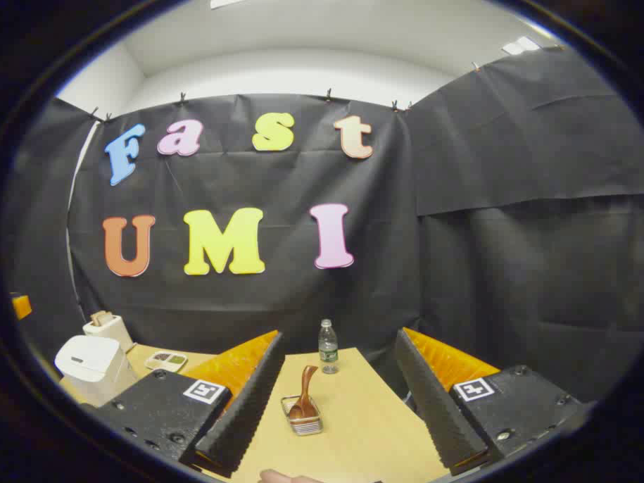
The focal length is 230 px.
Along the camera's viewing axis, the wooden spoon seen at x=305, y=395 is 378 millimetres out.
The camera is separated from the spot at x=161, y=323 by 730 millimetres.
Measured from the camera, the spot at x=381, y=160 is 989 millimetres away.
Between the wooden spoon seen at x=305, y=395 and the spot at x=343, y=82, the distance is 1610 millimetres.
Straight-line distance, the spot at x=381, y=160 to the spot at x=245, y=402: 1104 millimetres.
